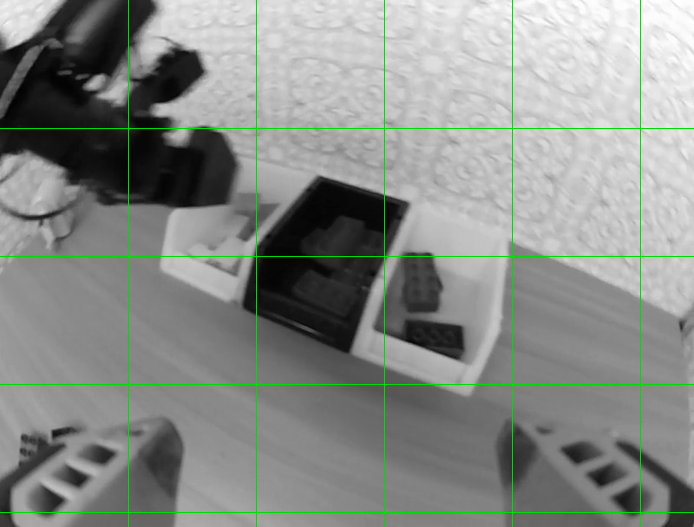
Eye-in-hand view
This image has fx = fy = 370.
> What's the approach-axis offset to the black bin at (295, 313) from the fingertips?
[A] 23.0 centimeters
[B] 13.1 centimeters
A
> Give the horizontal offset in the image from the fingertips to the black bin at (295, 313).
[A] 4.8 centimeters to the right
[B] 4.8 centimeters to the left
B
